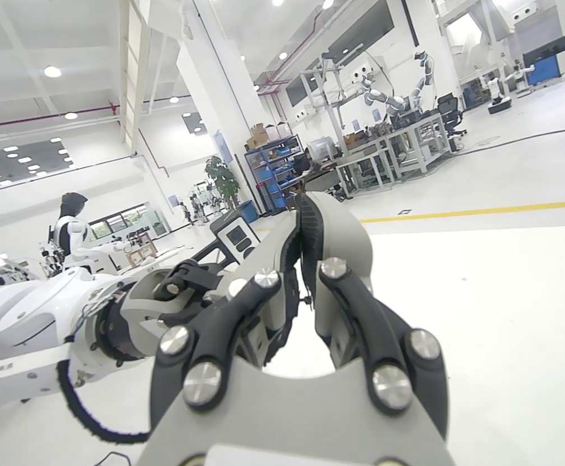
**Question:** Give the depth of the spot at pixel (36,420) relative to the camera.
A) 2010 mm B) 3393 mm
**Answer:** A

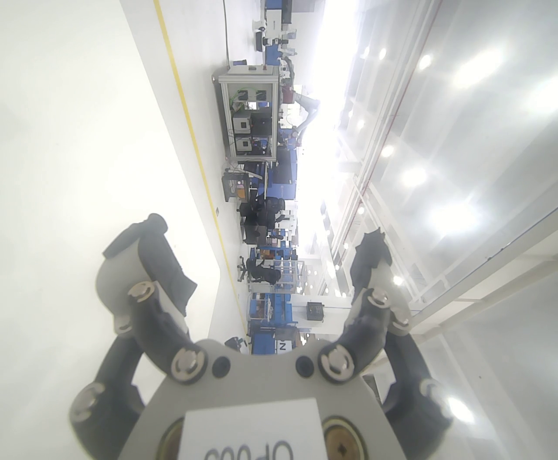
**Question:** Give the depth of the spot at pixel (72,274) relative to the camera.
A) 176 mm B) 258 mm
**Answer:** B

